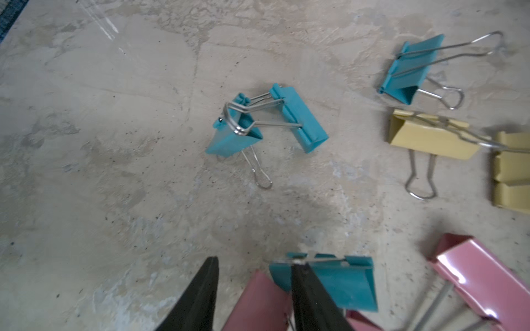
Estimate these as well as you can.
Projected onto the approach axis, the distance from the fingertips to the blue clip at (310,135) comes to 54 mm.
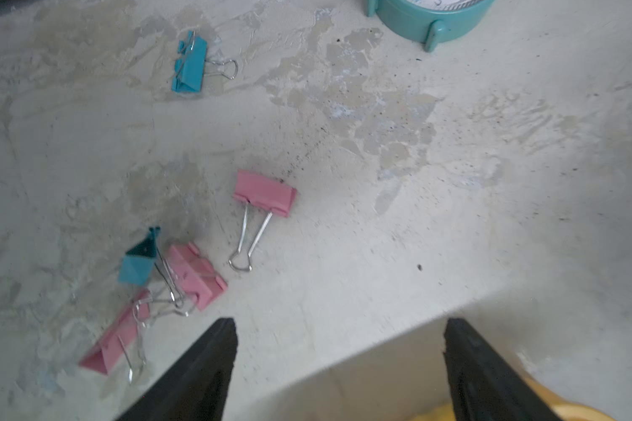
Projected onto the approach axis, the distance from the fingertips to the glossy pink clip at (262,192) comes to 144 mm.
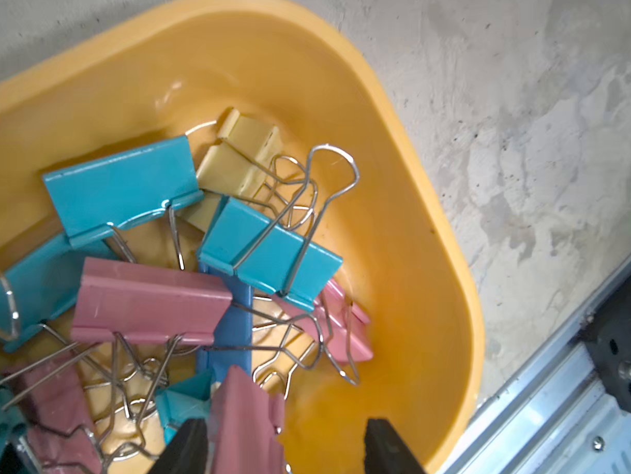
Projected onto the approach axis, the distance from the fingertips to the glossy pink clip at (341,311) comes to 73 mm.
